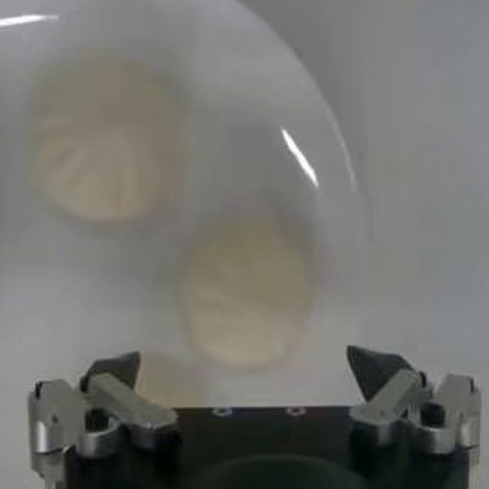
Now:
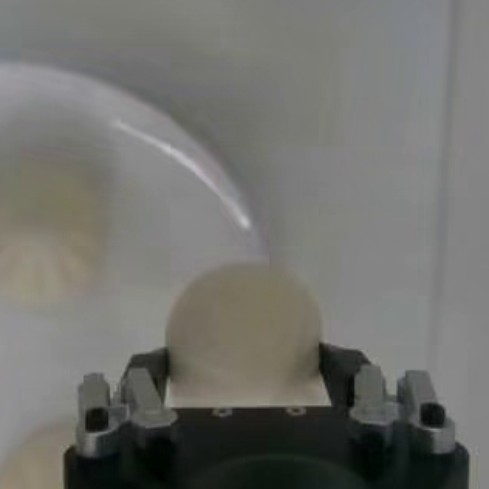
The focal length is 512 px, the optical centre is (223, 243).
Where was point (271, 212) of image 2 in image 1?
[358, 137]
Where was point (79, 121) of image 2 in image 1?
[161, 14]
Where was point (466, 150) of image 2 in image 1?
out of view
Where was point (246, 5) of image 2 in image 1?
out of view
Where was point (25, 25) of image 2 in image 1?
out of view
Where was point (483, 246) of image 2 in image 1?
out of view
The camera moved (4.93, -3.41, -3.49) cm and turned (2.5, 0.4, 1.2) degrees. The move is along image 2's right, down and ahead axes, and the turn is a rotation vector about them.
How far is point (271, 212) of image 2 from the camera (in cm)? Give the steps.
Match in image 1: (358, 137)
Lens distortion: small
Without the rotation = (358, 137) rotated by (-2.5, -0.4, -1.2) degrees = (351, 158)
Shift in x = 351 - 271 = 80 px
Pixels from centre = 351 - 223 = 128 px
Depth = (focal length * move right - pixels from centre * move ahead) / shift = (512 * 4.93 - 128 * (-3.49)) / 80 = (2524.16 - (-446.72)) / 80 = 2970.88 / 80 = 37.1 cm
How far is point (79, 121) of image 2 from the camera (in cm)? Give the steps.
Match in image 1: (161, 14)
Lens distortion: small
Without the rotation = (161, 14) rotated by (-2.5, -0.4, -1.2) degrees = (154, 41)
Shift in y = 41 - 121 = -80 px
Pixels from centre = 41 - 243 = -202 px
Depth = (focal length * move down - pixels from centre * move ahead) / shift = (512 * (-3.41) - (-202) * (-3.49)) / (-80) = (-1745.92 - 704.98) / (-80) = -2450.9 / (-80) = 30.6 cm
